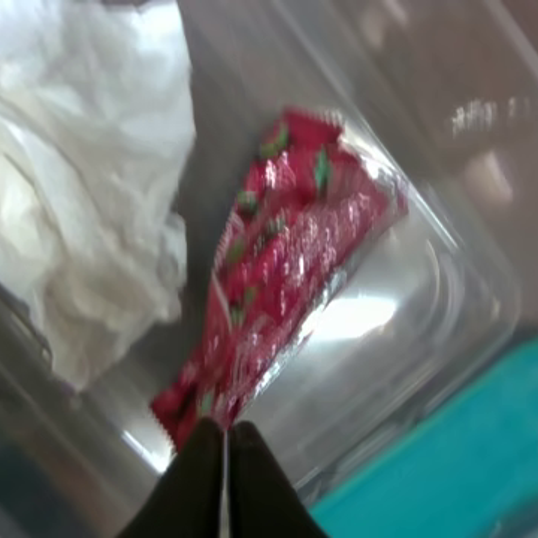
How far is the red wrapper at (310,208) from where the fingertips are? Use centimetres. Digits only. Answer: 9.8
